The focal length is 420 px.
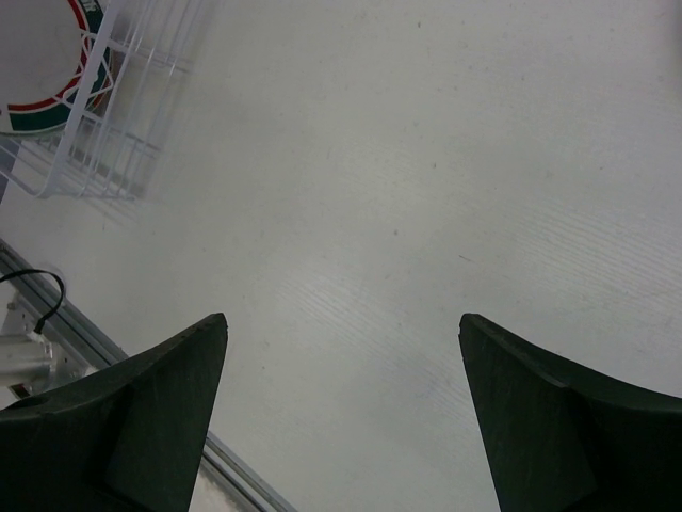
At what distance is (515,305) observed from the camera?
312mm

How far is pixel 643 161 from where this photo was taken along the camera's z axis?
11.15 inches

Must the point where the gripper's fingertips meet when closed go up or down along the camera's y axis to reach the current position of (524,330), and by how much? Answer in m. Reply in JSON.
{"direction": "down", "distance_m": 0.029}

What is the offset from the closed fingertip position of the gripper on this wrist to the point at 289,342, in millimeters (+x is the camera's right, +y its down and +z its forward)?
(-52, 56, 248)

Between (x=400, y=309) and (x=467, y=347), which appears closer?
(x=467, y=347)

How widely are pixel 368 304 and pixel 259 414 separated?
0.157 meters

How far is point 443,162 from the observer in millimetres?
345

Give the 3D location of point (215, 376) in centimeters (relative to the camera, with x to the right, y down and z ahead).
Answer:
(-4.3, 3.9, 13.8)

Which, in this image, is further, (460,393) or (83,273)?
(83,273)

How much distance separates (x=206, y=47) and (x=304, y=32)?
0.136 m

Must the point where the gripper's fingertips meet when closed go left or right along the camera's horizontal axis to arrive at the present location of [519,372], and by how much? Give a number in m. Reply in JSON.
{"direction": "right", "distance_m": 0.043}

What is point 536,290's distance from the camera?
0.306 meters

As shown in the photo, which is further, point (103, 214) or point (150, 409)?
point (103, 214)

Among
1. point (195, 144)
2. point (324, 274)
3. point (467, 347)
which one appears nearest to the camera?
point (467, 347)

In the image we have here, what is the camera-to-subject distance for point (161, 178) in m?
0.496

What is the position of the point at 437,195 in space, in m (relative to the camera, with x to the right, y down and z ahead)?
(0.075, -0.052, 0.346)

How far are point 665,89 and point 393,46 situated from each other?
0.212 m

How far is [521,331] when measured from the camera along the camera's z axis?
30.8cm

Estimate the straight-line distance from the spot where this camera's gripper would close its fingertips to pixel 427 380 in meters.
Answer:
0.212

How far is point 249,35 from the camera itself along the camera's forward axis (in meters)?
0.453

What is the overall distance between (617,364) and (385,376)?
16.9 cm

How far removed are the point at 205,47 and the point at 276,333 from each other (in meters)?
0.341

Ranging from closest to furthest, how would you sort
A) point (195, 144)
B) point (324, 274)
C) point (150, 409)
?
point (150, 409), point (324, 274), point (195, 144)

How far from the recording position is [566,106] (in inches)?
12.12

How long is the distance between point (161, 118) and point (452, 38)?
350 mm

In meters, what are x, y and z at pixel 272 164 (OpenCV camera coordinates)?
(-0.075, -0.095, 0.425)

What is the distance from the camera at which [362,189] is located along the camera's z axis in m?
0.376
